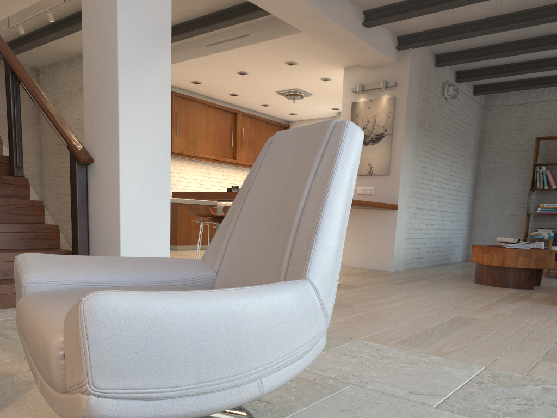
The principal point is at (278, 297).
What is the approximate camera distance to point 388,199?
653 centimetres

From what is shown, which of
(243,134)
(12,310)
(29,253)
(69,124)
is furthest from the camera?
(243,134)

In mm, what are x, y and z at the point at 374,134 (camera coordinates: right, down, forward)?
(1322, -2240, 6532)

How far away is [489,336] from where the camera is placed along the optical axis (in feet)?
9.78

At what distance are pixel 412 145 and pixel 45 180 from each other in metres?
4.74

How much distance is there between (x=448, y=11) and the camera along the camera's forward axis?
5.34 metres

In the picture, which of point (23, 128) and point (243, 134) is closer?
point (23, 128)

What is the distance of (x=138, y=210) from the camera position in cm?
346

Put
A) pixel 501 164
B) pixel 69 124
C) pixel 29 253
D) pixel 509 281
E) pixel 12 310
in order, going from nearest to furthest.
pixel 29 253 → pixel 12 310 → pixel 509 281 → pixel 69 124 → pixel 501 164

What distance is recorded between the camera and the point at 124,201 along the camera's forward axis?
3.36 meters

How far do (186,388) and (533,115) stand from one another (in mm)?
9256

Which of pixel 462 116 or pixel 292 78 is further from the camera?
pixel 462 116

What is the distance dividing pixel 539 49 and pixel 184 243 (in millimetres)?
6034

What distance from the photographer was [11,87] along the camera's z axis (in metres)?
3.97

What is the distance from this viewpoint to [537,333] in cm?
313

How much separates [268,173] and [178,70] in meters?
6.48

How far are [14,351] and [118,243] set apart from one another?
1.32 m

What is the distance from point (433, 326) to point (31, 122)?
11.6 feet

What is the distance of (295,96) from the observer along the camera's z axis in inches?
320

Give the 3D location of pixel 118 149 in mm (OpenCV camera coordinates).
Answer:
(-1108, -1020, 3280)

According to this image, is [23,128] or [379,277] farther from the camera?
[379,277]

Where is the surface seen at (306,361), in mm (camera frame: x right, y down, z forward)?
(75, 171, 1266)

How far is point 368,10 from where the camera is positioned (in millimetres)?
5382
